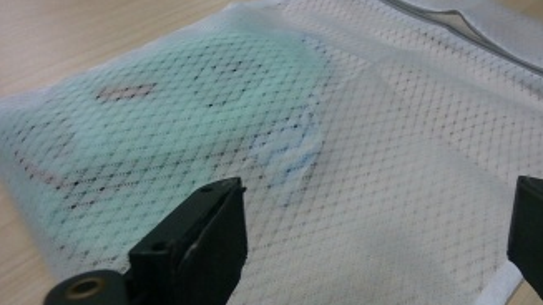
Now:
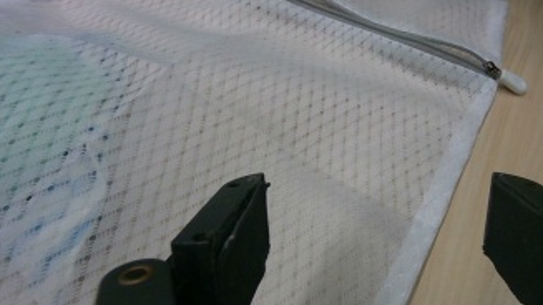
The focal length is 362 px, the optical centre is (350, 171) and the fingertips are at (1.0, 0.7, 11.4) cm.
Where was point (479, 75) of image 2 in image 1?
out of view
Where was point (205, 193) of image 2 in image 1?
[385, 153]
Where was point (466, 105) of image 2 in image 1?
out of view
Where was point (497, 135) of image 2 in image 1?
out of view
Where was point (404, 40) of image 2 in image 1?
out of view
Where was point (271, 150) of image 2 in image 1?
[434, 135]
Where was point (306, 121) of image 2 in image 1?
[463, 120]
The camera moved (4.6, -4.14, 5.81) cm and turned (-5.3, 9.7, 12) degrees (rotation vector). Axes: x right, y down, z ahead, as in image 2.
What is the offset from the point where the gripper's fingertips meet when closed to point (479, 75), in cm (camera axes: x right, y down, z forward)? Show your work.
Same point in image 1: out of view, so can't triangulate
Depth by eye ≈ 22.0 cm
Right of the camera = (x − centre x) × depth / focal length = (479 − 350) × 22.0 / 362 = 7.8 cm
Down from the camera = (y − centre y) × depth / focal length = (75 − 171) × 22.0 / 362 = -5.8 cm
Offset = (right, down, depth) − fingertips = (7.8, -5.8, 22.0) − (1.0, 0.7, 11.4) = (6.8, -6.5, 10.6) cm
Is that point where the fingertips would close? no
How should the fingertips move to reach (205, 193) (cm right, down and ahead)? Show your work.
Same point in image 1: (385, 153)
Lens distortion: small
Corrected for the turn = (385, 153) rotated by (5.3, -9.7, -12) degrees = (316, 119)
Shift in x = 316 − 205 = 111 px
Pixels from centre = 316 − 350 = -34 px
Depth = (focal length × move right − pixels from centre × move ahead) / shift = (362 × 4.6 − (-34) × 5.81) / 111 = (1665.2 − (-197.54)) / 111 = 1862.74 / 111 = 16.8 cm
Right of the camera = (x − centre x) × depth / focal length = (205 − 350) × 16.8 / 362 = -6.7 cm
Down from the camera = (y − centre y) × depth / focal length = (193 − 171) × 16.8 / 362 = 1.0 cm
Offset = (right, down, depth) − fingertips = (-6.7, 1.0, 16.8) − (1.0, 0.7, 11.4) = (-7.7, 0.3, 5.4) cm
Is that point where the fingertips would close? no
